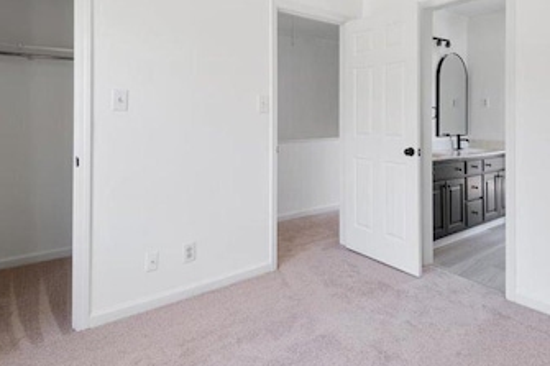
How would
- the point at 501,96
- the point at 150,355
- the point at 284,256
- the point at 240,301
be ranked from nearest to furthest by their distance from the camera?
the point at 150,355 → the point at 240,301 → the point at 284,256 → the point at 501,96

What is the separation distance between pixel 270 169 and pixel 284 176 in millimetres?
1736

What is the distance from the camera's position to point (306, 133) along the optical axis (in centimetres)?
494

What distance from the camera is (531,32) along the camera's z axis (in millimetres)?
2182

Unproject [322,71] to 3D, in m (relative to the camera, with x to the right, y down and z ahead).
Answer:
(0.62, -1.43, 4.99)

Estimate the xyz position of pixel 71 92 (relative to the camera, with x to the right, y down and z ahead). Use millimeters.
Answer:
(-1627, -758, 3414)

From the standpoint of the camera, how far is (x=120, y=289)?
2.51 m

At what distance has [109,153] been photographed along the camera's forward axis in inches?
92.4

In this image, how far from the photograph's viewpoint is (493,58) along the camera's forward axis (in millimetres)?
4284

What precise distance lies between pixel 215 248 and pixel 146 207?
560mm

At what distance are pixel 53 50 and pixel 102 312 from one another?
202 centimetres

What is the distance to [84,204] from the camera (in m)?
2.32

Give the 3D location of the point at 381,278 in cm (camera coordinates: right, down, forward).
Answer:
(77, 65, 295)

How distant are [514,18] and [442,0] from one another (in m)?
0.57

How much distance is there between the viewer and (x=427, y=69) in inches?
112

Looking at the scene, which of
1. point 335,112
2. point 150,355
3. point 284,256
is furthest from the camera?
point 335,112

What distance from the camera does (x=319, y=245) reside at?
3.72m

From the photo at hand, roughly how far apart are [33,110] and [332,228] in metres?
2.82

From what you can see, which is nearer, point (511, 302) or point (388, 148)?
point (511, 302)

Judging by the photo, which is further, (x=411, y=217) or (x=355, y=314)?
(x=411, y=217)

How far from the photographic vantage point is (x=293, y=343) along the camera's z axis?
2.21m

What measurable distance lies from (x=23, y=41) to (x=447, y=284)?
3576 mm
